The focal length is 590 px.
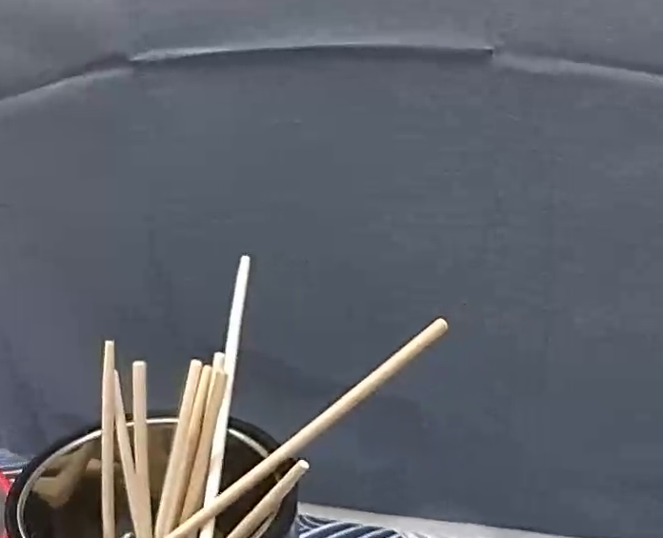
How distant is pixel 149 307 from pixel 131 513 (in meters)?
0.186

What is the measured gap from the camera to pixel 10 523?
0.166 meters

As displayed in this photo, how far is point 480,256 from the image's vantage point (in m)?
0.324

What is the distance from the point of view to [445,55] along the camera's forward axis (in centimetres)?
29.8

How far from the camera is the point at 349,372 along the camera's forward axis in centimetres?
36.3

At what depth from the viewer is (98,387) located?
1.355ft

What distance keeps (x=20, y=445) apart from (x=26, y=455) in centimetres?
1.2

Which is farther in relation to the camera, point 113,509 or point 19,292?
point 19,292

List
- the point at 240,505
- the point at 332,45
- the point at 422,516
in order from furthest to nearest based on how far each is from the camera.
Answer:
the point at 422,516, the point at 332,45, the point at 240,505

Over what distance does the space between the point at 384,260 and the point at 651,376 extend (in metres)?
0.178

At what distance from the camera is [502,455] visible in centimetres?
35.6

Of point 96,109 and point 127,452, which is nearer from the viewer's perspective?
point 127,452

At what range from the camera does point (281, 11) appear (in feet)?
1.013

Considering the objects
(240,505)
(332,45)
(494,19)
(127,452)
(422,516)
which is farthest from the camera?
(422,516)

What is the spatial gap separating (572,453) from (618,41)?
9.89 inches

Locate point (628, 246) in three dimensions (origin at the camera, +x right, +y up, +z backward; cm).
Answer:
(16.6, 2.1, -30.1)

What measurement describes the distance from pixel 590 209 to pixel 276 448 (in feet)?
0.699

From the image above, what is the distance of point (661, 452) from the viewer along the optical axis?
328mm

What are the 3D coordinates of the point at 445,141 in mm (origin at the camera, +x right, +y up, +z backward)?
(62, 71, -311)

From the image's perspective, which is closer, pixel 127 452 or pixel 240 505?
pixel 240 505

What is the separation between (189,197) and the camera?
0.353m

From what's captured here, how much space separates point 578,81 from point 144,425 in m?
0.275

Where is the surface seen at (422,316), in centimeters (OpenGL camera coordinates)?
(5.3, -2.7, -34.2)
